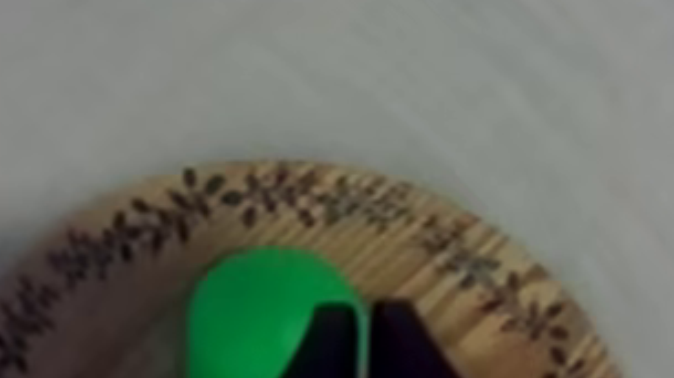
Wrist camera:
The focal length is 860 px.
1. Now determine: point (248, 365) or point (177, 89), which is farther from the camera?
point (177, 89)
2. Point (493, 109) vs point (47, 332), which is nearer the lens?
point (47, 332)
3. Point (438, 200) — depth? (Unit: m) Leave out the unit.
0.379
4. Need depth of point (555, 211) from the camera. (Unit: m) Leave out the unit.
0.393
